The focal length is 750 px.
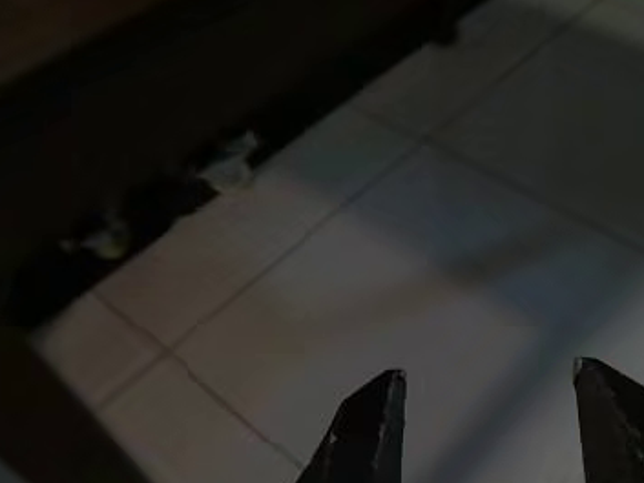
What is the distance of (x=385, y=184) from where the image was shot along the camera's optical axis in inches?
44.96

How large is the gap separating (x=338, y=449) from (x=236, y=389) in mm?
863

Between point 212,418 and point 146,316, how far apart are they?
19.2 centimetres

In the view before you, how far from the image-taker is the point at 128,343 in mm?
1001

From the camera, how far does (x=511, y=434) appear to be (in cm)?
82.8

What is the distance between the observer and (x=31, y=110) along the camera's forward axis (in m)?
0.26

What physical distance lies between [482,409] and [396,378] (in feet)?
2.58

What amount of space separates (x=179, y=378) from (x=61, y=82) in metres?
0.73

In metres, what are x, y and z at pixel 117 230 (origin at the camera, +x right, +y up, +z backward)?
(-0.280, 0.013, -1.096)

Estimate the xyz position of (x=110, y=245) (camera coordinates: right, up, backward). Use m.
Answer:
(-0.289, -0.007, -1.092)

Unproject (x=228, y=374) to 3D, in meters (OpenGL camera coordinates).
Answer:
(-0.113, -0.166, -0.945)

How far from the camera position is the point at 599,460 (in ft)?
0.29

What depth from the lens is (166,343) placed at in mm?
991

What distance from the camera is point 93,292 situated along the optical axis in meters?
1.07

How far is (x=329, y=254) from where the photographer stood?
105.7cm

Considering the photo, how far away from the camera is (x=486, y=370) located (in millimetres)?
886

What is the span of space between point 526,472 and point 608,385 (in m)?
0.77
